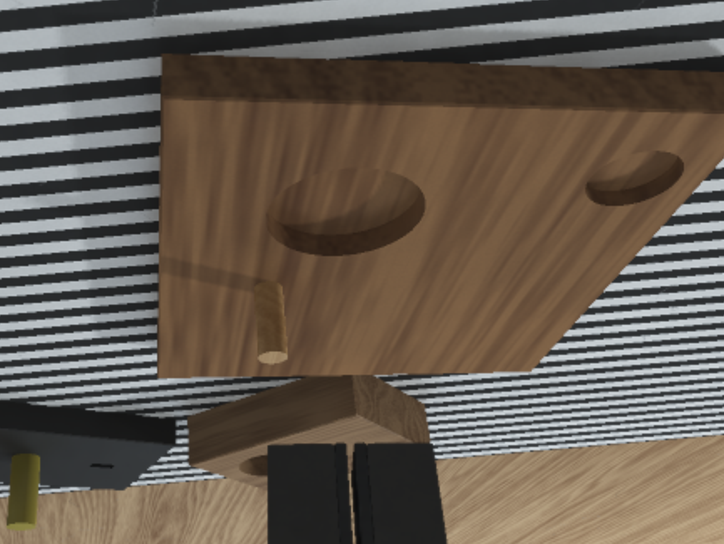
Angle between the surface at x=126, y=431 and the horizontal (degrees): 89
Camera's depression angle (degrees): 29
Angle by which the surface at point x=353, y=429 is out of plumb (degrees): 90
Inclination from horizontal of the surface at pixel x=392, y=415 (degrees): 90
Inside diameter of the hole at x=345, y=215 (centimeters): 4
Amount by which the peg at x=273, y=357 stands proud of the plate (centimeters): 2
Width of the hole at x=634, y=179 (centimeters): 2
